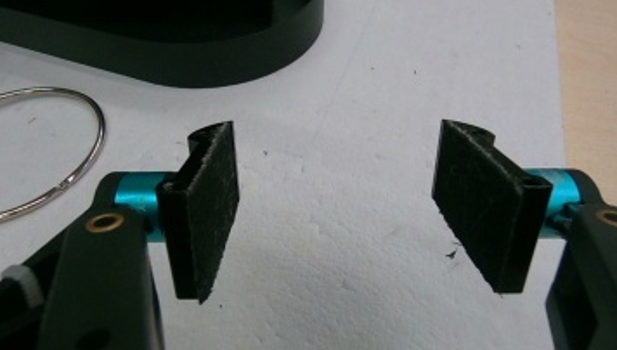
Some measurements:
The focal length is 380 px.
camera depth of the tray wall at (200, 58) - 7.8 in.
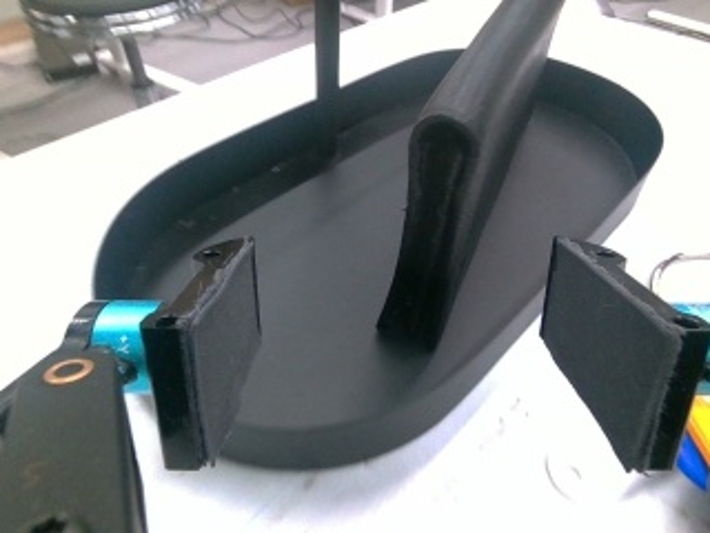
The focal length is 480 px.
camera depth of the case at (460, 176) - 4.9 in.
